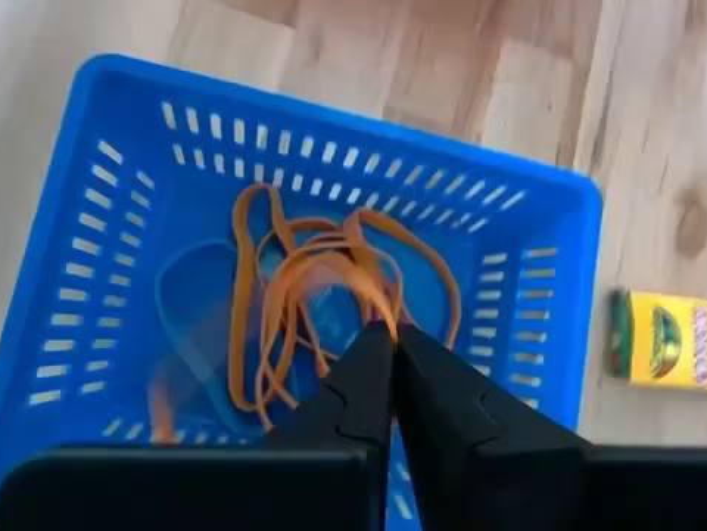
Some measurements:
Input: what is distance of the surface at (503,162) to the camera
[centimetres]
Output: Roughly 14.1 cm.
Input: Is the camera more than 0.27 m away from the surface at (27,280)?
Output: No
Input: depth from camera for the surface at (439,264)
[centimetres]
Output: About 18.8 cm from the camera.
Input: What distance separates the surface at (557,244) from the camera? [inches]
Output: 6.1 in from the camera.
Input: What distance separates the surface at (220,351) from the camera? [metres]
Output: I'd say 0.169 m.
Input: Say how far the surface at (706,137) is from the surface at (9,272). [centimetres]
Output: About 30.3 cm apart.
